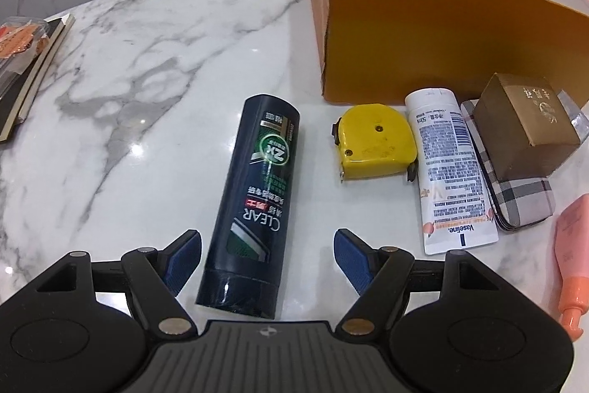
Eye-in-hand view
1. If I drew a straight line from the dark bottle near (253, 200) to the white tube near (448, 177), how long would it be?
around 12.2 cm
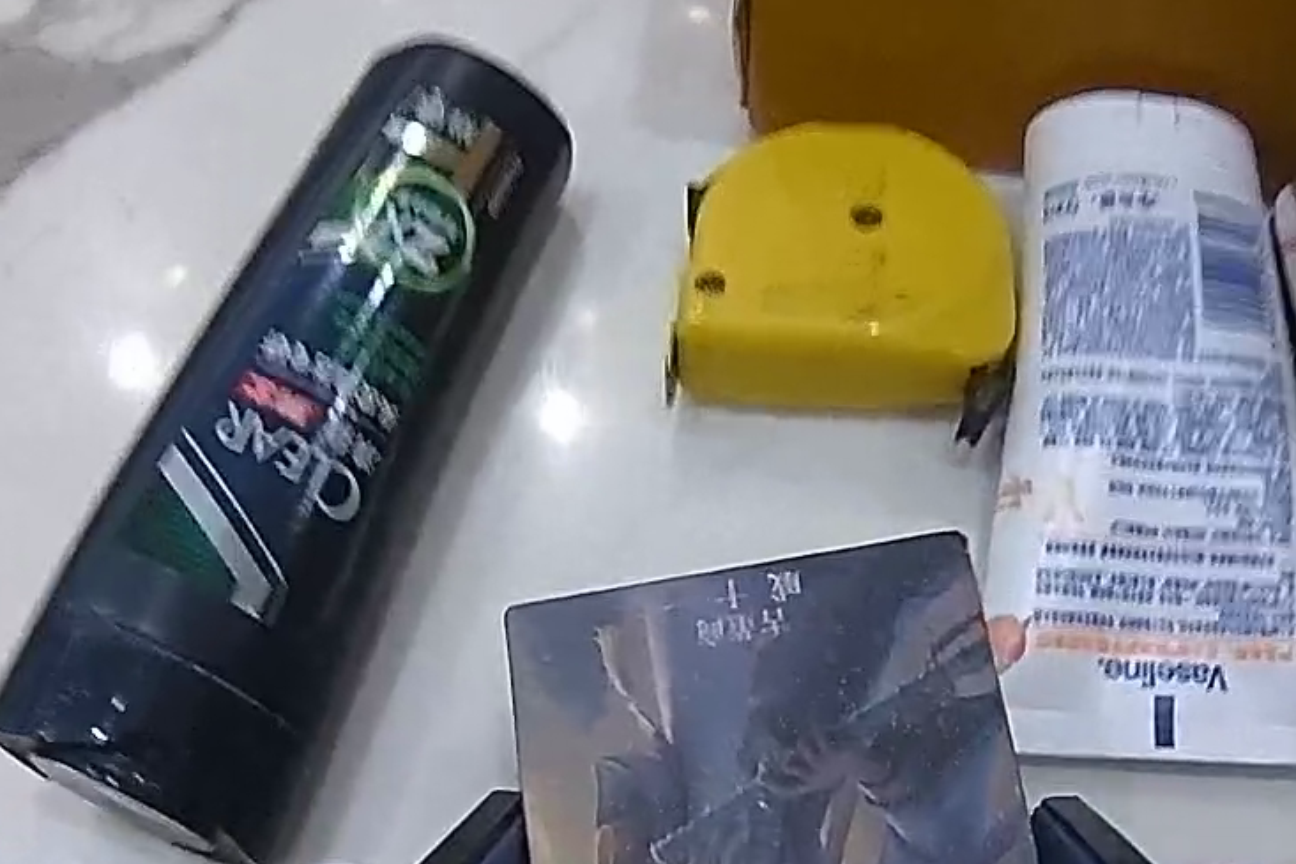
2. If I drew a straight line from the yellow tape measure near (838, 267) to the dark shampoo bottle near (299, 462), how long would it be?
around 8.6 cm
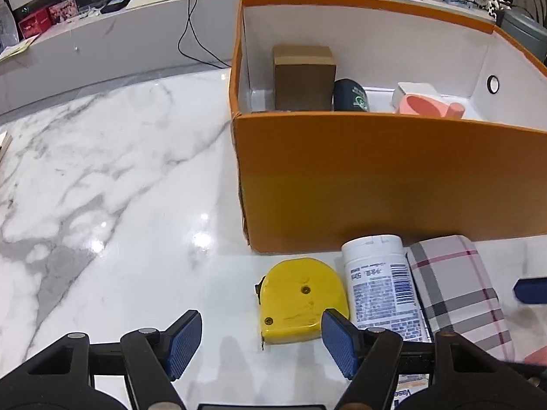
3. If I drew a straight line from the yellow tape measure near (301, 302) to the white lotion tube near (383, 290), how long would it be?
around 4.9 cm
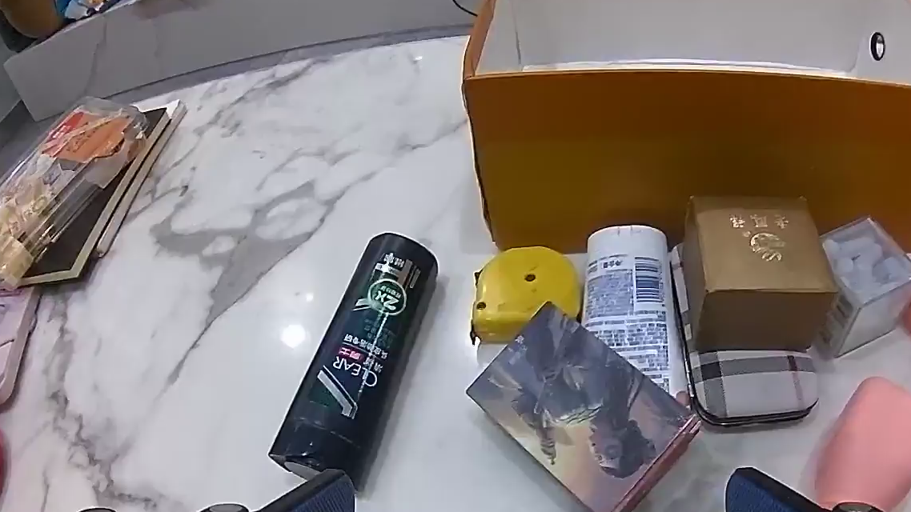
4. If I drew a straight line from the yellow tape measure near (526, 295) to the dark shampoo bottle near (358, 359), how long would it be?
around 8.6 cm
